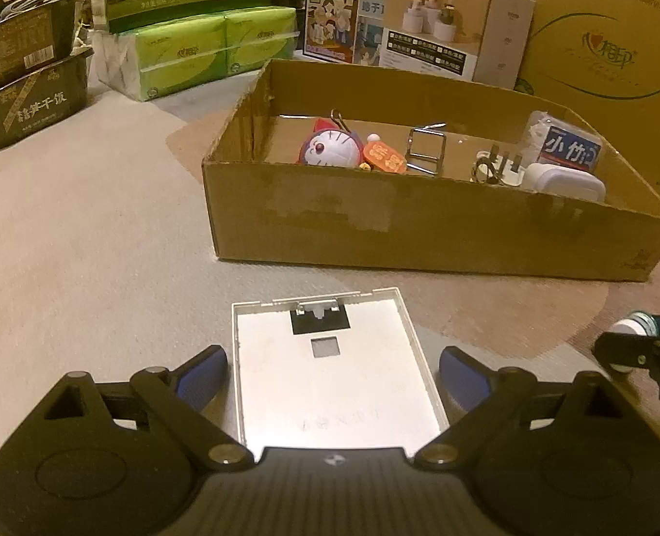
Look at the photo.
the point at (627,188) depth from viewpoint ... 23.5 centimetres
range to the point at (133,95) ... 37.9 centimetres
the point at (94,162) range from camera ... 27.2 centimetres
